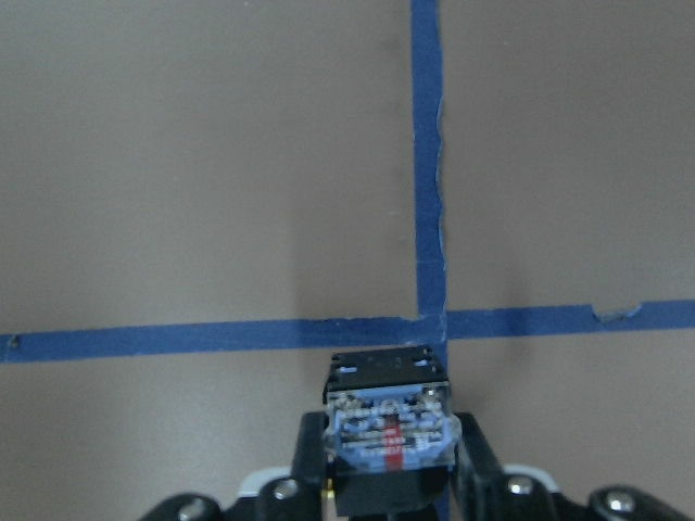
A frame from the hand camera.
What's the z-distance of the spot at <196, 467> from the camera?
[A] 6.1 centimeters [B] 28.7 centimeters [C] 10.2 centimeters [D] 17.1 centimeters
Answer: D
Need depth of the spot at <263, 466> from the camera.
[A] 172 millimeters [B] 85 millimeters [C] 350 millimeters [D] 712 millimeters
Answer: A
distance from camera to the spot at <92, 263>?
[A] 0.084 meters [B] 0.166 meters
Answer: B
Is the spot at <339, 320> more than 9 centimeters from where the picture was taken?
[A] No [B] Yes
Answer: B
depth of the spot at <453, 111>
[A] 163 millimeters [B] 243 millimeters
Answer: A
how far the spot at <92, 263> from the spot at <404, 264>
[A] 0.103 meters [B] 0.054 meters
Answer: A
